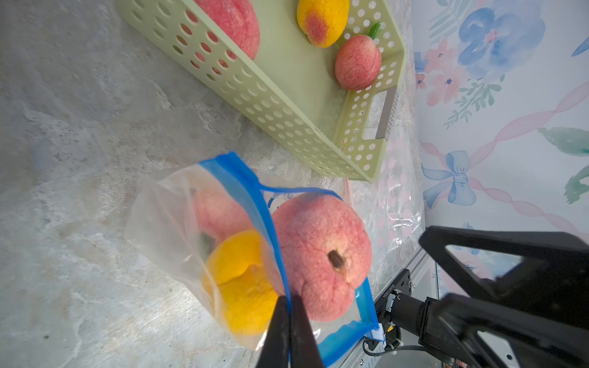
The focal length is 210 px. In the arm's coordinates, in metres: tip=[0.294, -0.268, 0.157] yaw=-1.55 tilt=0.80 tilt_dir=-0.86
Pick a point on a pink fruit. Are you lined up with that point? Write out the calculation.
Pink fruit: at (326, 248)
Where the gripper would land, going straight down: (290, 303)
Offset right in the image ≈ 0.011 m
Offset up in the image ≈ 0.024 m
Image right, in the arm's axes = (cos(yaw), sin(yaw)) = (cos(-1.55), sin(-1.55)) = (0.021, -1.000)
Image up, in the arm's axes = (-sin(yaw), cos(yaw)) = (1.000, 0.021)
Move = offset right × image right + offset up × image up = 0.011 × (0.021, -1.000) + 0.024 × (1.000, 0.021) = (0.024, -0.010) m
Goal = tip + move = (0.294, -0.268) + (0.024, -0.010) = (0.318, -0.278) m
Distance to move = √(0.024² + (-0.010)²) = 0.026 m
Lined up (within 0.02 m)? 0.026 ≥ 0.02, so no
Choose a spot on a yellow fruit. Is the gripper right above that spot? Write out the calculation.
Yellow fruit: at (322, 16)
Where the gripper would land, going straight down: (290, 303)
Offset right in the image ≈ 0.127 m
Offset up in the image ≈ 0.247 m
Image right, in the arm's axes = (cos(yaw), sin(yaw)) = (cos(-1.55), sin(-1.55)) = (0.021, -1.000)
Image up, in the arm's axes = (-sin(yaw), cos(yaw)) = (1.000, 0.021)
Move = offset right × image right + offset up × image up = 0.127 × (0.021, -1.000) + 0.247 × (1.000, 0.021) = (0.250, -0.122) m
Goal = tip + move = (0.294, -0.268) + (0.250, -0.122) = (0.544, -0.390) m
Distance to move = √(0.250² + (-0.122)²) = 0.278 m
Lined up (within 0.02 m)? 0.278 ≥ 0.02, so no
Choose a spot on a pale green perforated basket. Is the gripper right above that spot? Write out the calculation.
Pale green perforated basket: at (289, 115)
Where the gripper would land, going straight down: (290, 303)
Offset right in the image ≈ 0.056 m
Offset up in the image ≈ 0.112 m
Image right, in the arm's axes = (cos(yaw), sin(yaw)) = (cos(-1.55), sin(-1.55)) = (0.021, -1.000)
Image up, in the arm's axes = (-sin(yaw), cos(yaw)) = (1.000, 0.021)
Move = offset right × image right + offset up × image up = 0.056 × (0.021, -1.000) + 0.112 × (1.000, 0.021) = (0.113, -0.054) m
Goal = tip + move = (0.294, -0.268) + (0.113, -0.054) = (0.407, -0.322) m
Distance to move = √(0.113² + (-0.054)²) = 0.125 m
Lined up (within 0.02 m)? 0.125 ≥ 0.02, so no
